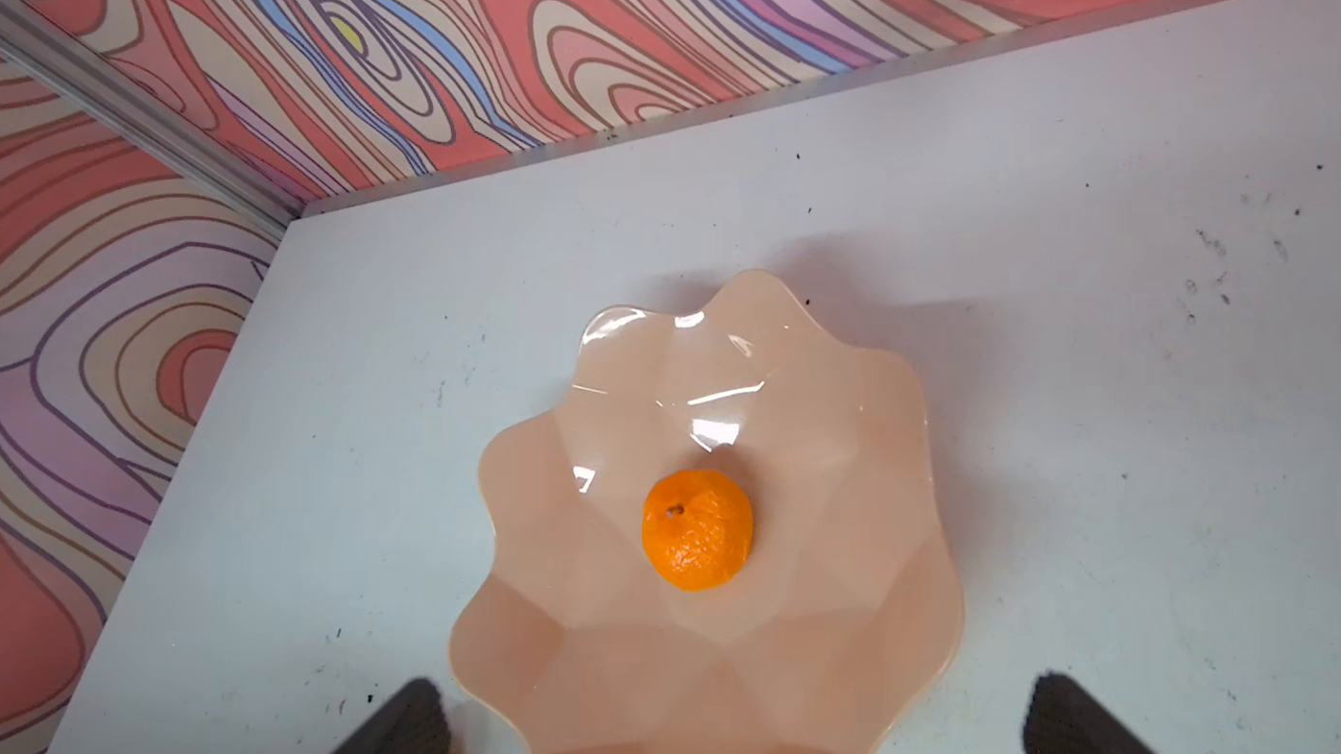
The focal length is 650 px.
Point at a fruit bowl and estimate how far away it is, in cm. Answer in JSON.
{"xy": [702, 713], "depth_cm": 30.6}
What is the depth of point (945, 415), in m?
0.340
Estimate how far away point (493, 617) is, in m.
0.334
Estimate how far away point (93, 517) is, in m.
0.589
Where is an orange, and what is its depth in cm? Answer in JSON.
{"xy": [696, 517], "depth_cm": 32.1}
